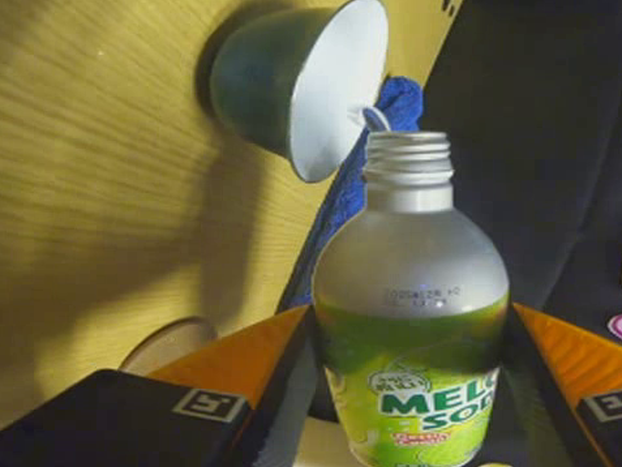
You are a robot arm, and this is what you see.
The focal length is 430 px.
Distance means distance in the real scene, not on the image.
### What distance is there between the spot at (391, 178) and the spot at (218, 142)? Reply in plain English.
Somewhere around 112 mm.

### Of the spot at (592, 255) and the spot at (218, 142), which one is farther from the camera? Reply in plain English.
The spot at (592, 255) lies farther out.

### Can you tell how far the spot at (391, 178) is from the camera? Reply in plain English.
The depth is 120 mm.

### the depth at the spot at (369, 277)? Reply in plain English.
Its depth is about 118 mm.

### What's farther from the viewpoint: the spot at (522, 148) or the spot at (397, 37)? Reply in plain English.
The farther one is the spot at (522, 148).

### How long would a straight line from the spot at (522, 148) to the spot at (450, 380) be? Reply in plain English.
453 mm

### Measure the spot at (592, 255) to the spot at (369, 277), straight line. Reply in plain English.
It's about 471 mm.

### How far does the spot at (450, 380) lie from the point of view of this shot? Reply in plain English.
Maybe 121 mm.

